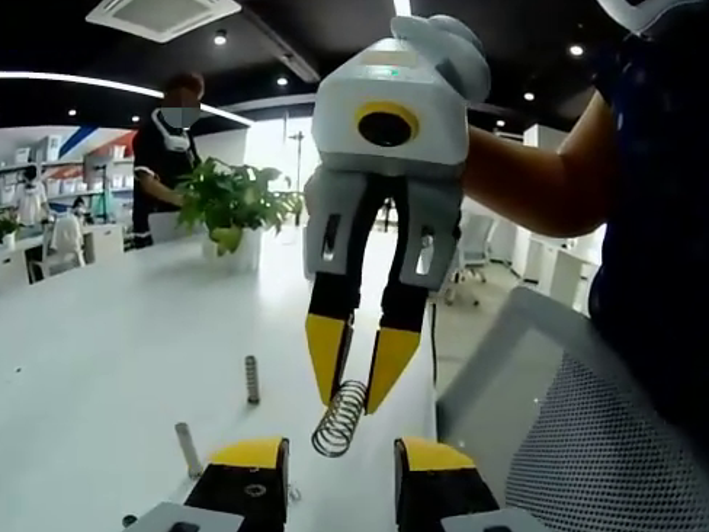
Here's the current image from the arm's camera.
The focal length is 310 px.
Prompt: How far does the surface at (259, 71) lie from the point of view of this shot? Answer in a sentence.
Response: The surface at (259, 71) is at a depth of 4.018 m.

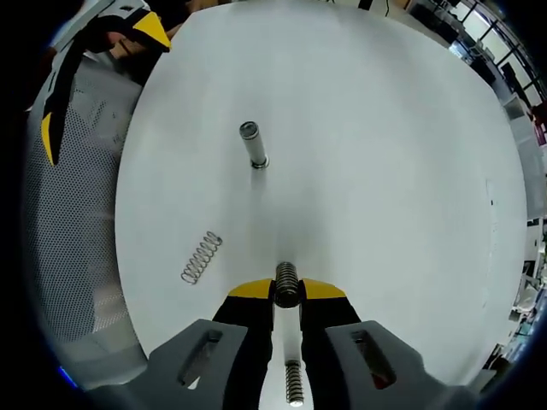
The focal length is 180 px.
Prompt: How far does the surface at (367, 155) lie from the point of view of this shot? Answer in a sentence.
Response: The surface at (367, 155) is at a depth of 0.157 m.

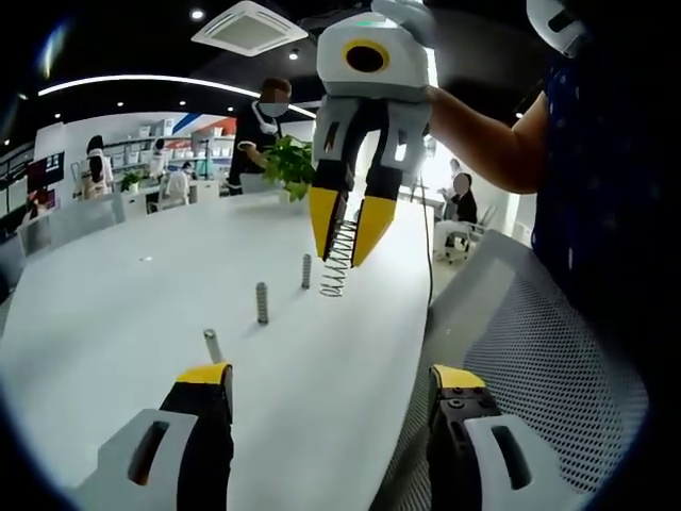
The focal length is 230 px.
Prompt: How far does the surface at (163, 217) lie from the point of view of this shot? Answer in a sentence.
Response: The surface at (163, 217) is at a depth of 0.770 m.

